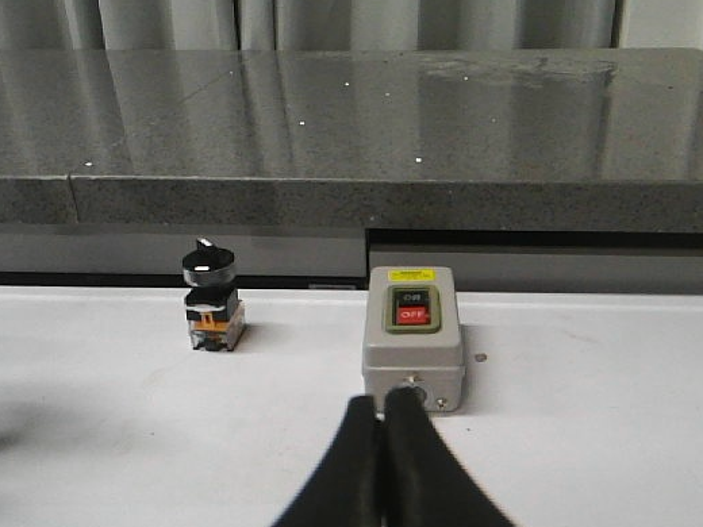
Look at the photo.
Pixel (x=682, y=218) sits 48 centimetres from the camera.
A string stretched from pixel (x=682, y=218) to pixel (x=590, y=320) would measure 10 centimetres.
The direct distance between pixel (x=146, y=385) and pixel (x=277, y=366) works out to 8 centimetres.
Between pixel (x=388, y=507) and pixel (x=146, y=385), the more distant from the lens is pixel (x=146, y=385).
